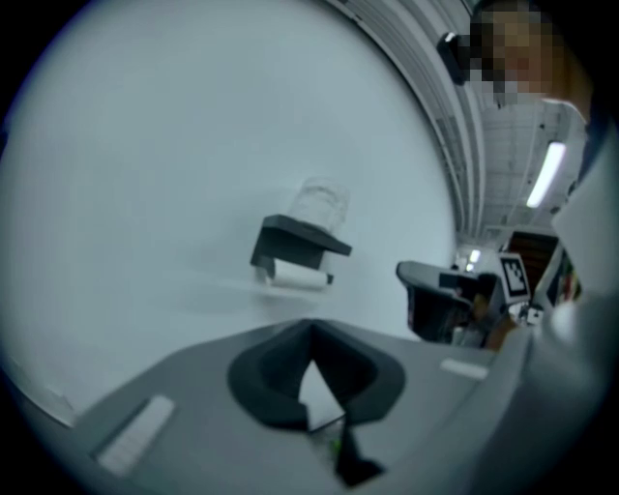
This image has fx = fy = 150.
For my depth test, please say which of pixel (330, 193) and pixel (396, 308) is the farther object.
pixel (396, 308)

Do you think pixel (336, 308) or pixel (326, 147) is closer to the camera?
pixel (326, 147)

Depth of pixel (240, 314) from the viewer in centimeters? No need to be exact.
about 26 cm

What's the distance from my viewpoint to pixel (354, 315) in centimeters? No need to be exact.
about 49 cm

